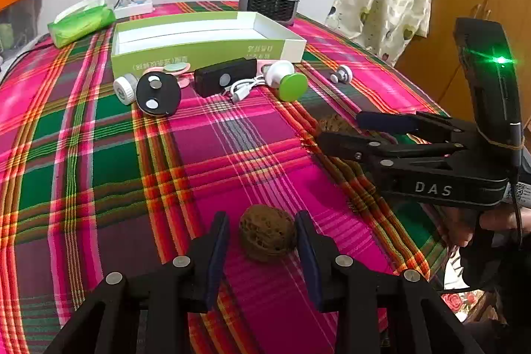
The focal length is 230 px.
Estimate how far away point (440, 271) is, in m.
0.121
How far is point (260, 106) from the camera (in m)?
0.211
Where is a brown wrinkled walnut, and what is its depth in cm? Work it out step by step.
Position in the image: (266, 229)
Opposite edges: (267, 206), (267, 262)
Apparent size = 262 − 206 = 56 px
Physical size ≈ 2.9 cm
Distance from the camera = focal length × physical size / apparent size = 230 × 2.9 / 56 = 11.9 cm
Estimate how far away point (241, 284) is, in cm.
10.6
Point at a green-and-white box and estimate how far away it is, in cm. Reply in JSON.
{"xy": [246, 34], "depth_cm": 34.6}
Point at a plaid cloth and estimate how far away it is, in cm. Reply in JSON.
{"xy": [80, 187], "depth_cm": 12.0}
